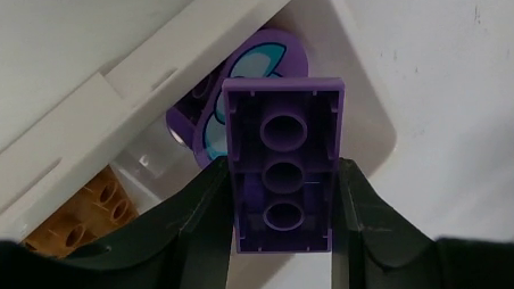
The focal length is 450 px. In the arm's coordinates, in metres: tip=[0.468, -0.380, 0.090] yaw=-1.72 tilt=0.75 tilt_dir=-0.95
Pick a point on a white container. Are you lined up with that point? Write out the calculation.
White container: at (24, 199)
Spot straight below the gripper: (275, 169)
Offset right in the image ≈ -0.073 m
Offset up in the image ≈ 0.005 m, ignoring height (the point only appears below the landing spot because of the viewpoint)
Image right, in the arm's axes = (cos(yaw), sin(yaw)) = (cos(-1.72), sin(-1.72)) = (-0.149, -0.989)
Image up, in the arm's axes = (-sin(yaw), cos(yaw)) = (0.989, -0.149)
Move = offset right * image right + offset up * image up = -0.073 * (-0.149, -0.989) + 0.005 * (0.989, -0.149) = (0.016, 0.071) m
New position = tip + move = (0.468, -0.380) + (0.016, 0.071) = (0.484, -0.309) m
Distance to move = sqrt(0.016^2 + 0.071^2) = 0.073 m
Lined up (within 0.02 m)? 0.073 >= 0.02, so no
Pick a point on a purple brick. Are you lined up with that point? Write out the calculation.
Purple brick: at (284, 121)
Spot straight below the gripper: (275, 169)
Offset right in the image ≈ -0.007 m, ignoring height (the point only appears right of the landing spot because of the viewpoint)
Offset up in the image ≈ 0.024 m
Image right, in the arm's axes = (cos(yaw), sin(yaw)) = (cos(-1.72), sin(-1.72)) = (-0.149, -0.989)
Image up, in the arm's axes = (-sin(yaw), cos(yaw)) = (0.989, -0.149)
Move = offset right * image right + offset up * image up = -0.007 * (-0.149, -0.989) + 0.024 * (0.989, -0.149) = (0.025, 0.003) m
New position = tip + move = (0.468, -0.380) + (0.025, 0.003) = (0.493, -0.377) m
Distance to move = sqrt(0.025^2 + 0.003^2) = 0.025 m
Lined up (within 0.02 m)? 0.025 >= 0.02, so no
